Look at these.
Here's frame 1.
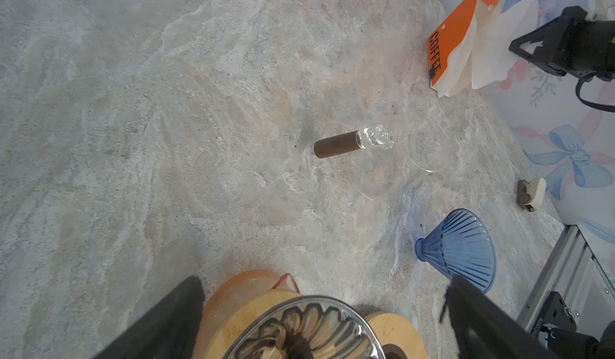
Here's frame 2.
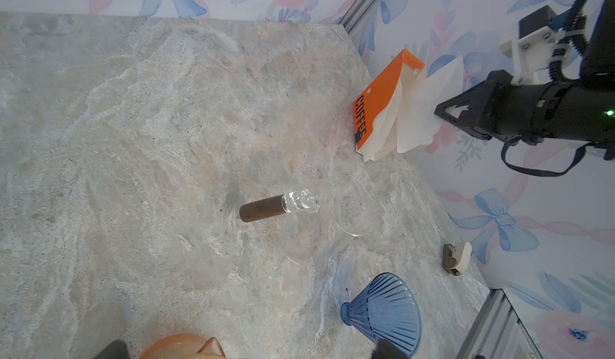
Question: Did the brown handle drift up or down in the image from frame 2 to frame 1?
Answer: up

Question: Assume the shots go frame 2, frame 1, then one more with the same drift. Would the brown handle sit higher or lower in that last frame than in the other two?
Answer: higher

